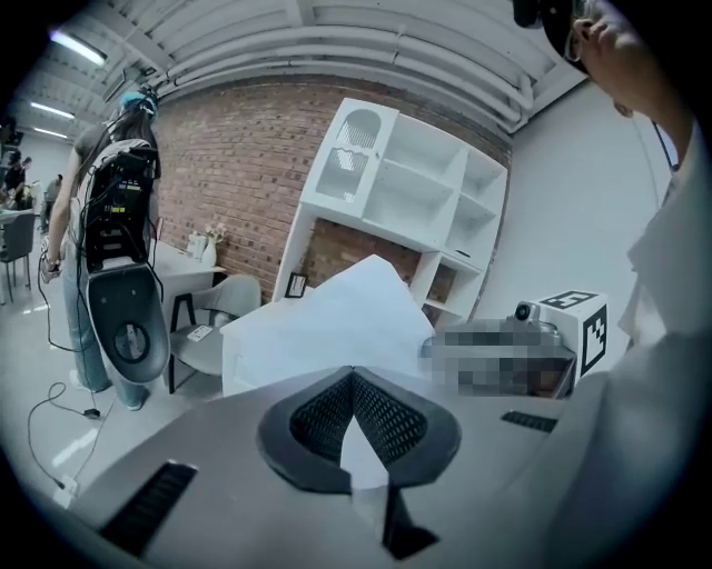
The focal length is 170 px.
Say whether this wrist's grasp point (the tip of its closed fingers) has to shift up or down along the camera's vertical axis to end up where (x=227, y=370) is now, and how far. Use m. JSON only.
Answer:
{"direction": "down", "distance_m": 0.248}

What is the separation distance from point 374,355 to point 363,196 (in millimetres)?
729

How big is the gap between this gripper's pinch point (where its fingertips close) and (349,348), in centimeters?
3.2

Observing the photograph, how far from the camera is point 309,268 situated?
1.09 meters

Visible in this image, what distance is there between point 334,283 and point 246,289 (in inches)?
41.35

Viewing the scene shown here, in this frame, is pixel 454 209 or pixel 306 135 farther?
pixel 306 135

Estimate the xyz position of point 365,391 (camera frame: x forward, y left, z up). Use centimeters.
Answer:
(8.9, -0.8, -6.4)

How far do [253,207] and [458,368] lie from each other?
1.36m

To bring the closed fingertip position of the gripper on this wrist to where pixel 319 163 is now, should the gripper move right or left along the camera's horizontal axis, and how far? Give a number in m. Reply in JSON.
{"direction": "left", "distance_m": 0.160}

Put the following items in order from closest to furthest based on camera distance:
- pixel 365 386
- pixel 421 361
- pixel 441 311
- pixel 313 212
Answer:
pixel 365 386 → pixel 421 361 → pixel 313 212 → pixel 441 311

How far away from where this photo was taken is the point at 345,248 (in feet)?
3.49

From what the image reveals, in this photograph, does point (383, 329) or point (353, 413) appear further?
point (383, 329)

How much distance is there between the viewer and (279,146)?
969mm

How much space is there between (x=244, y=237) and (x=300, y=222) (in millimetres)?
575

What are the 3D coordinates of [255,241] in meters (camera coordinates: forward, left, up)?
(1.066, 0.678, 0.302)

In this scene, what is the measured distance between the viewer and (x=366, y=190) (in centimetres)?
69.8

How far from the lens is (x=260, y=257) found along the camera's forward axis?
1.08 meters

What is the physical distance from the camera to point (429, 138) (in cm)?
72.5

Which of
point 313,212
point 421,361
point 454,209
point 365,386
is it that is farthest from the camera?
point 313,212

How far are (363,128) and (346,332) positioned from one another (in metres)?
0.98

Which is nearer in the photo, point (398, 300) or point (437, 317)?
point (398, 300)

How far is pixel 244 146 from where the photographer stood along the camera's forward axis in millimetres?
965

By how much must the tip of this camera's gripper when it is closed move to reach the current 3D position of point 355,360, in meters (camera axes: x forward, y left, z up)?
(0.027, 0.005, -0.012)

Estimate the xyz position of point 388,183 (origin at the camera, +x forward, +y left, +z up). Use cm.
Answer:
(90.4, -22.0, 60.4)

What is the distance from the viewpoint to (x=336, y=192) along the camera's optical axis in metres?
0.71

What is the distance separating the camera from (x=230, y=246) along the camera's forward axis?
1.07m

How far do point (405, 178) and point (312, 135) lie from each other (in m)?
0.79
